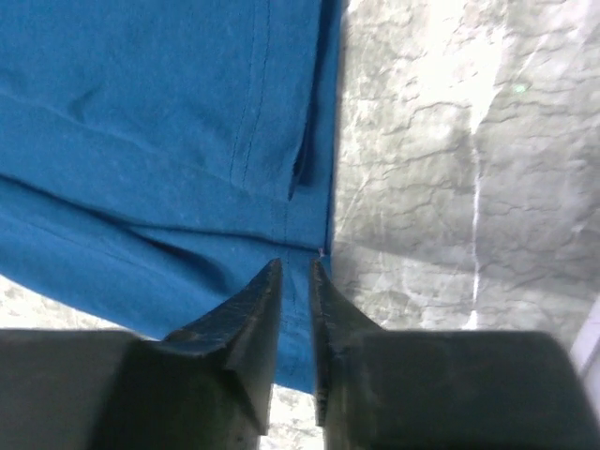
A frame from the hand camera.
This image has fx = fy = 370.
Q1. Which is closest to the camera between the spot at pixel column 165, row 324 and the spot at pixel column 562, row 162?
A1. the spot at pixel column 562, row 162

Q2. Camera-to-spot at pixel column 291, row 222 range?
A2. approx. 0.165 meters

Q3. 0.32 meters — is the spot at pixel column 408, row 247 closer than that to the camera? (yes/no)
A3. yes

Q4. does the spot at pixel column 89, row 277 sit further than 0.3 meters away from the lens
(yes/no)
A4. no

Q5. Estimate depth: the spot at pixel column 403, row 400.
A5. approx. 0.030 meters

